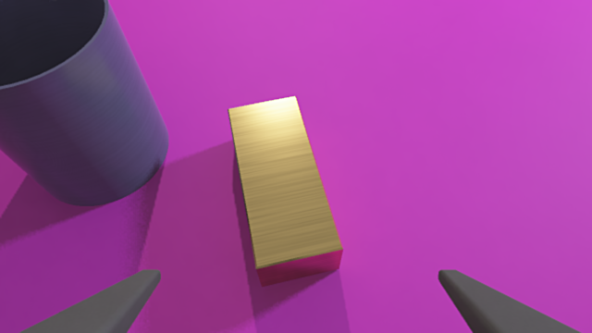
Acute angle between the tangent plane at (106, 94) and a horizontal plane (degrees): 90 deg
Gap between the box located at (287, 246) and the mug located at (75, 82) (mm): 44 mm
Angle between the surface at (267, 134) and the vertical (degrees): 90 deg
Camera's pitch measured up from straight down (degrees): 33 deg
